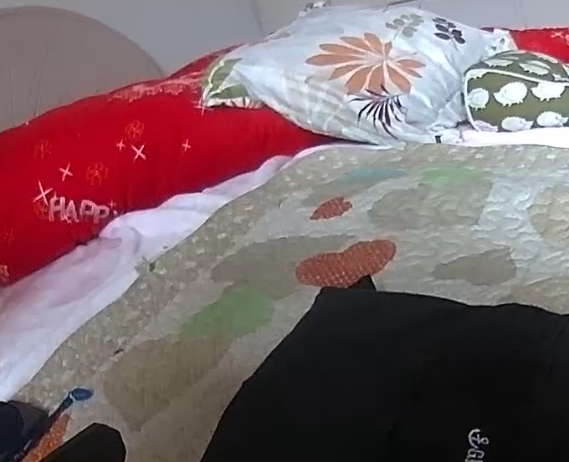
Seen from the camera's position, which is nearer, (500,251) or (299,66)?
(500,251)

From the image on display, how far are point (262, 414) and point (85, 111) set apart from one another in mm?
747

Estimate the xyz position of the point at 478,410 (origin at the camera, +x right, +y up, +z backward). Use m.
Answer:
(0.086, -0.080, -0.209)

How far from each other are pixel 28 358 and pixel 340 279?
379 millimetres

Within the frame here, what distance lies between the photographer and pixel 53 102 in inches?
67.19

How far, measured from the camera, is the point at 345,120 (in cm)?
76.5

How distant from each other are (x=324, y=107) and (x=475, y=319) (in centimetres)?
56.8

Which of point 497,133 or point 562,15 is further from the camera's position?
point 562,15

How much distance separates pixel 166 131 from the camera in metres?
0.841

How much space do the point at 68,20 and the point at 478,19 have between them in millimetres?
1611

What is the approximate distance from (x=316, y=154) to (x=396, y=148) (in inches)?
5.16

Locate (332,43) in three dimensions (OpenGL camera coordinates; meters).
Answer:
(0.062, 0.314, -0.818)

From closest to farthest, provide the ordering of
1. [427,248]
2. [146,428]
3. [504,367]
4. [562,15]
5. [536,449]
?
[536,449] < [504,367] < [146,428] < [427,248] < [562,15]

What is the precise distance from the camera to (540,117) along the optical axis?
62.0cm

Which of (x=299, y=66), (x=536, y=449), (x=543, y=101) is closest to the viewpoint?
(x=536, y=449)

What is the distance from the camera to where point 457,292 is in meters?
0.349

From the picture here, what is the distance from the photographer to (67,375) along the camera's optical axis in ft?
1.475

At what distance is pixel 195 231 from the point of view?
0.685 m

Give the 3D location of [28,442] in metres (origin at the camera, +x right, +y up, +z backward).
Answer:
(-0.218, -0.150, -0.357)

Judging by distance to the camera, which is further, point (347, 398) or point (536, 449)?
point (347, 398)

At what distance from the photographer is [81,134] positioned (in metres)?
0.823

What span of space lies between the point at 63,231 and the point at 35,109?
1.076m

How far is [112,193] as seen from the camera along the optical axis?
826 millimetres
